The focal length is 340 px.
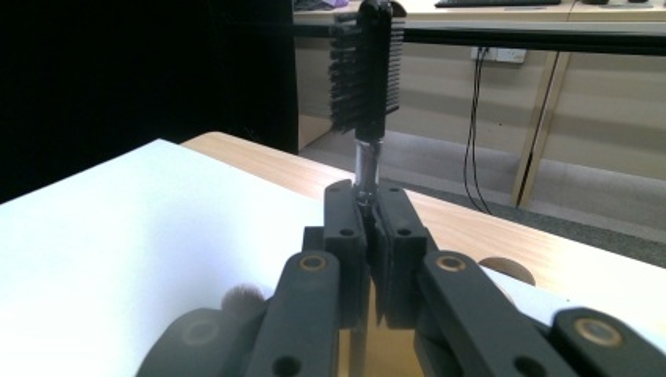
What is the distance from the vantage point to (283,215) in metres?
0.371

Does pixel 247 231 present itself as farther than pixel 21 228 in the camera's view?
No

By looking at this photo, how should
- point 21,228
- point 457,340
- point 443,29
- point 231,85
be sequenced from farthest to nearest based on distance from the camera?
1. point 231,85
2. point 443,29
3. point 21,228
4. point 457,340

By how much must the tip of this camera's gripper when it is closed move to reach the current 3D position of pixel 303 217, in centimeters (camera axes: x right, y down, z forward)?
(-3.9, 2.5, 25.2)

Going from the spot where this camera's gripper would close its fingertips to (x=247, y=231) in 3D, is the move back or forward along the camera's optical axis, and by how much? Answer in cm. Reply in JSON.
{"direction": "forward", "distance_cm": 24.0}

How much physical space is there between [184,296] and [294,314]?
10.51 inches

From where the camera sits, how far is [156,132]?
3.994 ft

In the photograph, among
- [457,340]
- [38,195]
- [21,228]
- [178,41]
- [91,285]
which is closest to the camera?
[457,340]

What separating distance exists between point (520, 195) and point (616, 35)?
790mm

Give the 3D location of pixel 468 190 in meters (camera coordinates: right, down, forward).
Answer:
(0.607, 0.014, 1.515)

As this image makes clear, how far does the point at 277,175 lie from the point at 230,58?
106.3 cm

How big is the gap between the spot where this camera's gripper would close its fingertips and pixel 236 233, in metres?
0.264

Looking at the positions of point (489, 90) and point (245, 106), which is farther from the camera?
point (245, 106)

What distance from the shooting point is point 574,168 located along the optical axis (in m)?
1.261

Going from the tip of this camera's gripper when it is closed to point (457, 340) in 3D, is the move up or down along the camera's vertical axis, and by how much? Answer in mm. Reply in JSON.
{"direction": "down", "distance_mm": 18}

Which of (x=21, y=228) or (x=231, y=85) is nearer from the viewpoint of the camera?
(x=21, y=228)

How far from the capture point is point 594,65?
104.9cm

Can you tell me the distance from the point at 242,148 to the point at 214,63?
97.2 cm

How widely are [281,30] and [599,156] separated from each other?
117.4 centimetres

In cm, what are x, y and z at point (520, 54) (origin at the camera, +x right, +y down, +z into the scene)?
(62.7, -44.4, 112.8)

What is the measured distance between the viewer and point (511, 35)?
2.660 feet

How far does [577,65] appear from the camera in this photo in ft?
3.523

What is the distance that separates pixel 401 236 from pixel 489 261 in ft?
0.916

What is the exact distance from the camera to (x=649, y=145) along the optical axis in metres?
1.067

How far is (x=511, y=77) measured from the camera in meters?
1.186

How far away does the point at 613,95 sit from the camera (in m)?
1.057

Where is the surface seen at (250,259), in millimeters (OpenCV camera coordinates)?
(-76, 67, 317)
